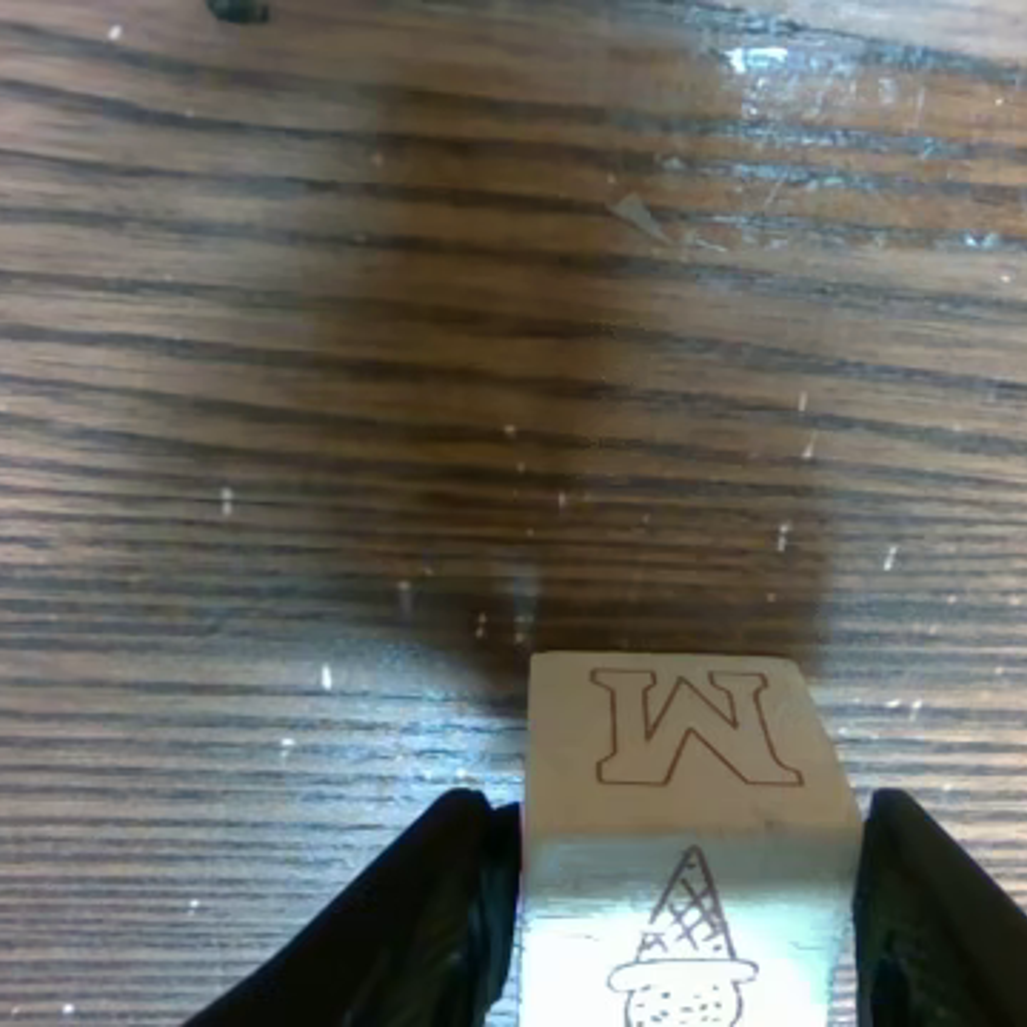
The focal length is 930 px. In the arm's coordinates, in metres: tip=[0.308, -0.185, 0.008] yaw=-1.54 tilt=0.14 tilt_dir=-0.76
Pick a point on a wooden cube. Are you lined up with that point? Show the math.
Wooden cube: at (691, 814)
Going straight down, the gripper lands at: (644, 843)
Error right in the image ~ 0.003 m
Error up in the image ~ 0.012 m
Image right, in the arm's axes = (cos(yaw), sin(yaw)) = (cos(-1.54), sin(-1.54)) = (0.031, -1.000)
Image up, in the arm's axes = (-sin(yaw), cos(yaw)) = (1.000, 0.031)
Move = error right * image right + error up * image up = 0.003 * (0.031, -1.000) + 0.012 * (1.000, 0.031) = (0.012, -0.003) m
New position = tip + move = (0.308, -0.185) + (0.012, -0.003) = (0.320, -0.188) m
Distance to move = sqrt(0.012**2 + (-0.003)**2) = 0.012 m
Lined up (within 0.02 m)? 0.012 < 0.02, so yes
